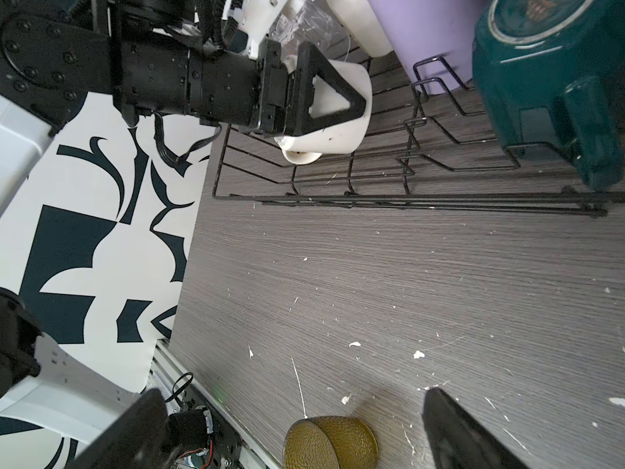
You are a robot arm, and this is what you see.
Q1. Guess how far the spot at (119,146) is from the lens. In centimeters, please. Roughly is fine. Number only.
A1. 63

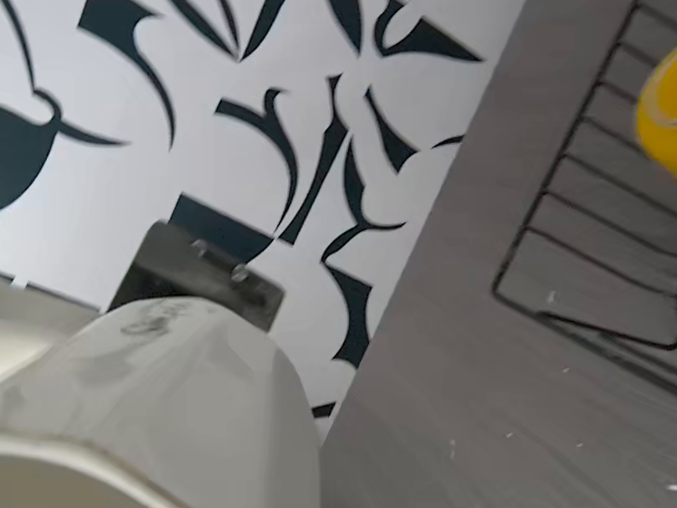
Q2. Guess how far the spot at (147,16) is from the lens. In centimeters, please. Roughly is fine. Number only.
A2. 61

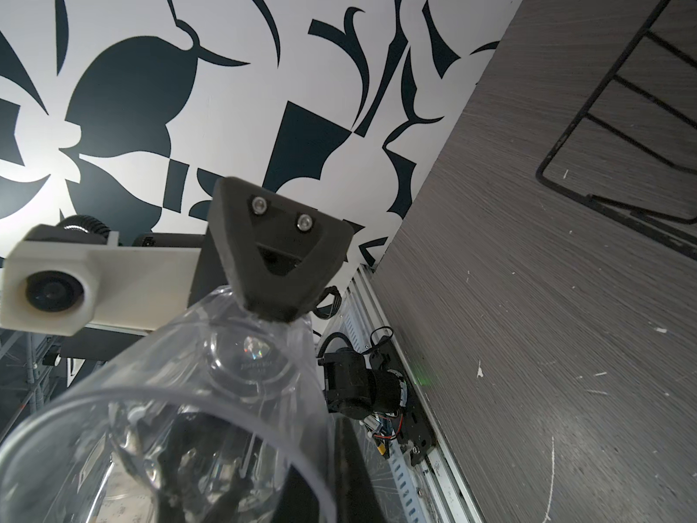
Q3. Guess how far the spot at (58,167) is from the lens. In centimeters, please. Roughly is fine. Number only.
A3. 46

